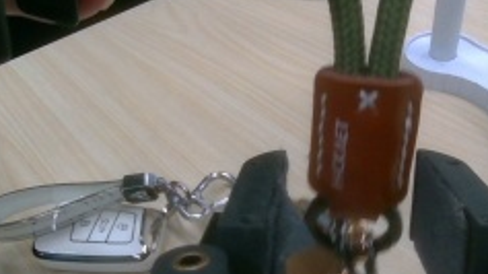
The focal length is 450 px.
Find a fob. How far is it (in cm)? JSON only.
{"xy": [112, 242], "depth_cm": 22.8}
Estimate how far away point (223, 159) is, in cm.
28.6
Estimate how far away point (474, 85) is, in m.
0.304
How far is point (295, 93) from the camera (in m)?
0.329
